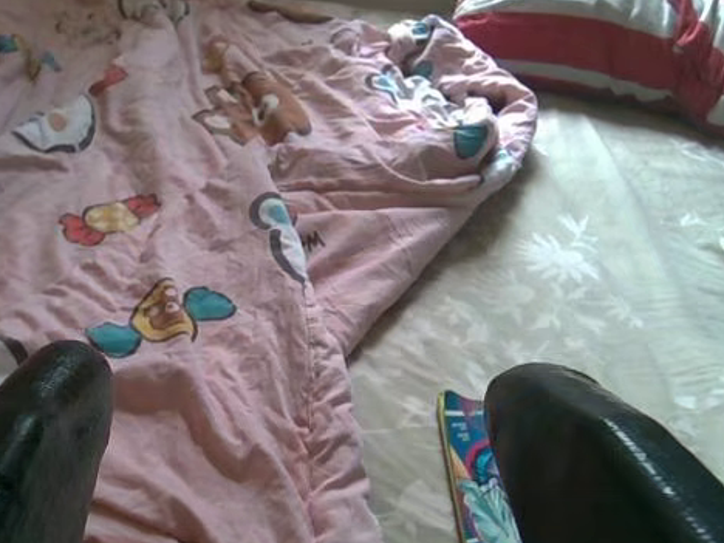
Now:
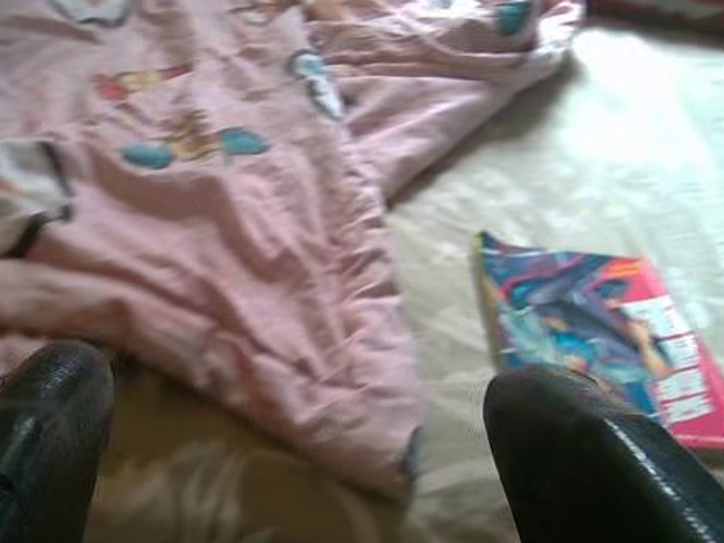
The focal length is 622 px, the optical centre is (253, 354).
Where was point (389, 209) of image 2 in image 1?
[355, 360]
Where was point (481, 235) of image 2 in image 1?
[445, 394]
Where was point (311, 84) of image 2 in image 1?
[276, 234]
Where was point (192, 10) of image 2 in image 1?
[157, 129]
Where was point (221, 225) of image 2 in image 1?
[191, 420]
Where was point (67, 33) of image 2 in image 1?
[33, 166]
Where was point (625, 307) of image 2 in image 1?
hidden
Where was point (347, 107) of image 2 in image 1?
[311, 247]
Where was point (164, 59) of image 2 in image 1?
[131, 184]
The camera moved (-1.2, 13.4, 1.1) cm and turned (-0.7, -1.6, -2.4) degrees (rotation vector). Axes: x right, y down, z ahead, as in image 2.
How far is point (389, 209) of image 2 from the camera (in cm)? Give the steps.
Same point in image 1: (355, 360)
Lens distortion: small
Without the rotation = (355, 360) rotated by (0.7, 1.6, 2.4) degrees = (373, 357)
Shift in y = 357 - 209 = 148 px
Pixels from centre = 357 - 354 = 3 px
Depth = (focal length · move down - pixels from centre · move ahead) / shift = (622 · 13.4 - 3 · 1.1) / 148 = (8334.8 - 3.3) / 148 = 8331.5 / 148 = 56.3 cm
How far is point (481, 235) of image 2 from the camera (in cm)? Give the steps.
Same point in image 1: (445, 394)
Lens distortion: small
Without the rotation = (445, 394) rotated by (0.7, 1.6, 2.4) degrees = (462, 395)
Shift in y = 395 - 235 = 160 px
Pixels from centre = 395 - 354 = 41 px
Depth = (focal length · move down - pixels from centre · move ahead) / shift = (622 · 13.4 - 41 · 1.1) / 160 = (8334.8 - 45.1) / 160 = 8289.7 / 160 = 51.8 cm
